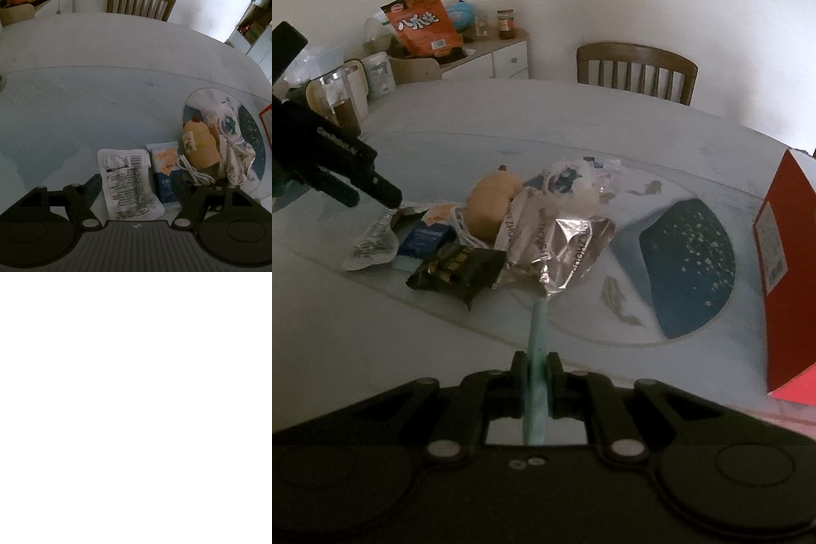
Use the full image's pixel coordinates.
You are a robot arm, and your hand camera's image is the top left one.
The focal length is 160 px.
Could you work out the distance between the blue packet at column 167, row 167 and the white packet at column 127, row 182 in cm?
6 cm
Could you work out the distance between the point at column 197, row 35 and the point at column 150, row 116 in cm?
44 cm
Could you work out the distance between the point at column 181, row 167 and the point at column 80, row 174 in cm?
14 cm
